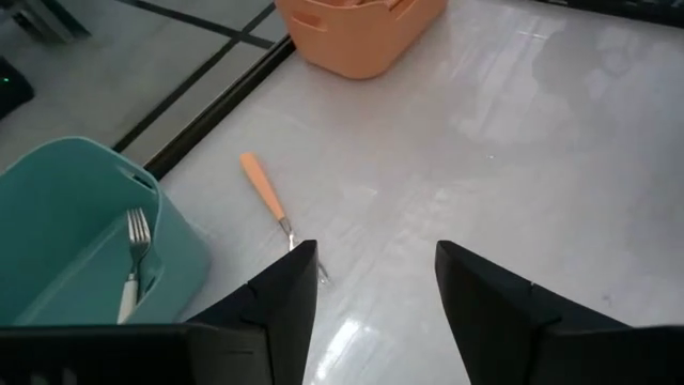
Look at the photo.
- I want to know the distance between the gripper fingertips and the fork at 139,229.
- About 38.6 centimetres.
